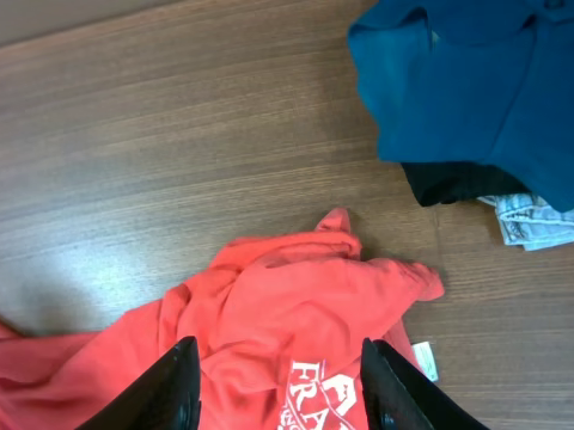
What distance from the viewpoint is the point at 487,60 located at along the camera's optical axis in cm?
28.2

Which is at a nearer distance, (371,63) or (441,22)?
(441,22)

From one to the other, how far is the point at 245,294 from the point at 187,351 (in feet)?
0.853

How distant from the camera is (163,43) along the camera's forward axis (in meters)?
0.454

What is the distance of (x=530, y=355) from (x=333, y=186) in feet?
0.753

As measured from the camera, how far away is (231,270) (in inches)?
14.55

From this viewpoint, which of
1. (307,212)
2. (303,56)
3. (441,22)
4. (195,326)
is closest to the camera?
(441,22)

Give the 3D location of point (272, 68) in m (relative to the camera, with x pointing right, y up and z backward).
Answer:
(-0.016, 0.160, -0.424)

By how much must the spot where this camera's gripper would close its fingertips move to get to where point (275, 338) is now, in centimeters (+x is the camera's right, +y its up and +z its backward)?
(-1.0, -7.3, -24.3)

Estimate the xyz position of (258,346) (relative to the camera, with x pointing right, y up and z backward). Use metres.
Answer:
(-0.025, -0.116, -0.340)

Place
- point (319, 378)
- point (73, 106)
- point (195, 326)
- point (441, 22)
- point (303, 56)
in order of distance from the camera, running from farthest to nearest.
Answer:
point (73, 106), point (303, 56), point (195, 326), point (319, 378), point (441, 22)

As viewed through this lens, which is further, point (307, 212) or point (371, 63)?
point (307, 212)

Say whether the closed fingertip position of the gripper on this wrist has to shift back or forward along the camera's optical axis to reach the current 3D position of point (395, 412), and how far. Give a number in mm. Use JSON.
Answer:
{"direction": "back", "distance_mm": 23}

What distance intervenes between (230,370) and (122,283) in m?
0.155

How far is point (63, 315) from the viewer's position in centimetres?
41.2

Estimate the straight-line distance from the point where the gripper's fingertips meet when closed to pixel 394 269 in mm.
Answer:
246

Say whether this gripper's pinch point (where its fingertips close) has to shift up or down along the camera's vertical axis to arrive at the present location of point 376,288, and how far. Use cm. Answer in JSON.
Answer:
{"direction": "down", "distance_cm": 2.6}

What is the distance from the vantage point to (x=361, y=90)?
0.337 metres

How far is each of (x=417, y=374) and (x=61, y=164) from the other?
48.0 cm

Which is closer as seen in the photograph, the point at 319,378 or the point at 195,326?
the point at 319,378

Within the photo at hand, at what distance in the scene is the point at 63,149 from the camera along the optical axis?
0.450m

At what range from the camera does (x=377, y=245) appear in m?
0.371

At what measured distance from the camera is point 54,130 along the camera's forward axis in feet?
1.501

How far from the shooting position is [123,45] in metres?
0.463

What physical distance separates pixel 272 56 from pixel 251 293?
10.18 inches

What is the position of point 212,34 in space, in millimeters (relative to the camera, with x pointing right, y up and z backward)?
(-86, 208, -445)

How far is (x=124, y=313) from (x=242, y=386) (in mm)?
148
